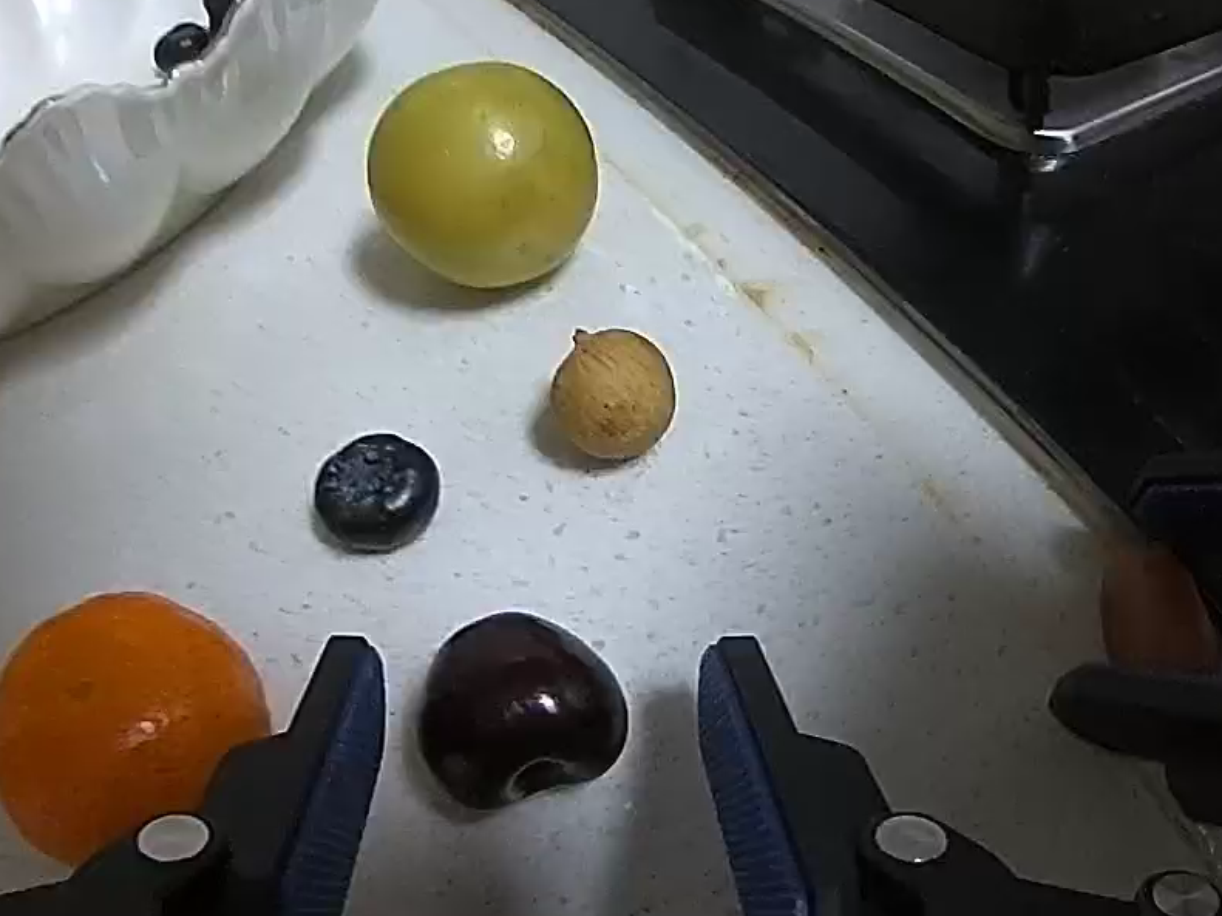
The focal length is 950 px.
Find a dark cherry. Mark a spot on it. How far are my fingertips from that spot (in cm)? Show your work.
Where the fingertips would meet: pixel (536, 663), depth ≈ 13.1 cm
Dark cherry: pixel (521, 728), depth ≈ 12.0 cm
Ahead = object depth - fingertip depth = 12.0 - 13.1 = -1.1 cm
Right of the fingertips ≈ -0.2 cm
Down from the fingertips ≈ 0.6 cm
Total distance = sqrt(ahead^2 + right^2 + down^2) = sqrt((-1.1)^2 + (-0.2)^2 + 0.6^2) = 1.3 cm
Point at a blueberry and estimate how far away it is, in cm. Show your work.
Pixel: (374, 493)
Opposite edges: (312, 494), (439, 494)
Size in pixels = 439 - 312 = 127 px
Actual size ≈ 2.2 cm
Distance = focal length * actual size / size in pixels = 950 * 2.2 / 127 = 16.5 cm
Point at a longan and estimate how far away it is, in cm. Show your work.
Pixel: (614, 393)
Opposite edges: (611, 329), (611, 465)
Size in pixels = 465 - 329 = 136 px
Actual size ≈ 2.3 cm
Distance = focal length * actual size / size in pixels = 950 * 2.3 / 136 = 16.1 cm
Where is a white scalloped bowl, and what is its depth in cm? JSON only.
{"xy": [87, 203], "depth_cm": 18.6}
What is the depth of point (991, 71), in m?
0.208
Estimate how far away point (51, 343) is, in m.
0.230
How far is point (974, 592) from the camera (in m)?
0.139
